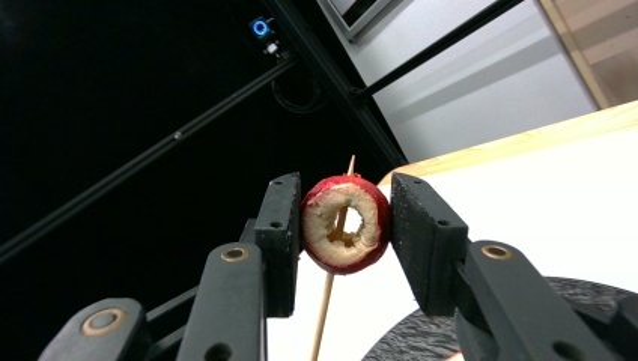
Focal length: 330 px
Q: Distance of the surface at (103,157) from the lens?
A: Its depth is about 1167 millimeters.
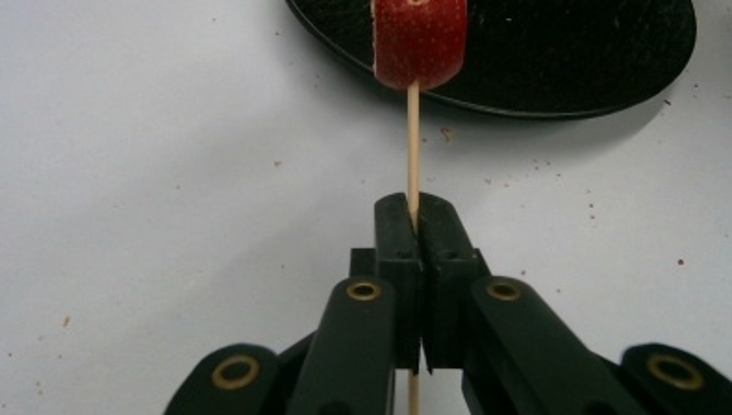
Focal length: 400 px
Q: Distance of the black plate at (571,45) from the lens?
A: Its depth is about 191 millimeters.
